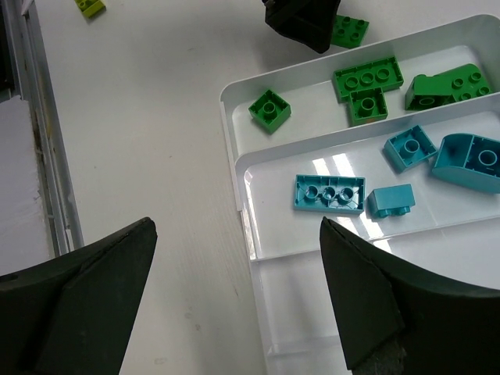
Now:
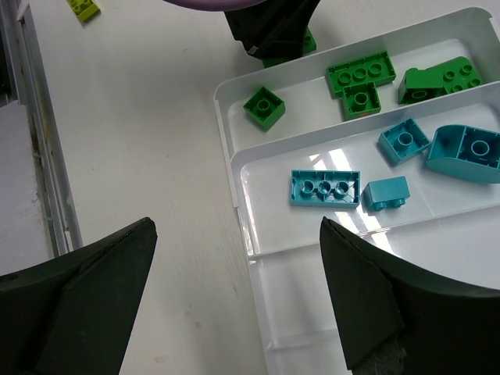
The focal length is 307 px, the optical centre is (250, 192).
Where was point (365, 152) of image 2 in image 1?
[370, 158]
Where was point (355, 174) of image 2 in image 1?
[360, 180]
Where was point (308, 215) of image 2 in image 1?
[311, 220]
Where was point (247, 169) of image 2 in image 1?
[251, 172]
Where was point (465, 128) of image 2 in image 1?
[473, 137]
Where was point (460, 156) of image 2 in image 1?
[467, 165]
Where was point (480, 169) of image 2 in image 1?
[486, 179]
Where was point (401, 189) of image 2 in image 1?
[406, 197]
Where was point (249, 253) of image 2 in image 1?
[251, 257]
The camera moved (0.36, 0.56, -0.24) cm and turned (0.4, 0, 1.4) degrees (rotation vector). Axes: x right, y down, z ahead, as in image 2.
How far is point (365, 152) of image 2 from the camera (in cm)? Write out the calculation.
Same point in image 1: (370, 158)
Lens distortion: small
Corrected for the turn = (370, 158) rotated by (-0.4, 0, -1.4) degrees = (369, 157)
Shift in y = 157 − 152 = 5 px, too small to triangulate
Depth ≈ 30.9 cm
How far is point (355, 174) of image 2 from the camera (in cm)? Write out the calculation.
Same point in image 1: (360, 180)
Lens distortion: small
Corrected for the turn = (360, 180) rotated by (-0.4, 0, -1.4) degrees = (360, 179)
Shift in x = 360 − 355 = 5 px, too small to triangulate
Depth ≈ 28.9 cm
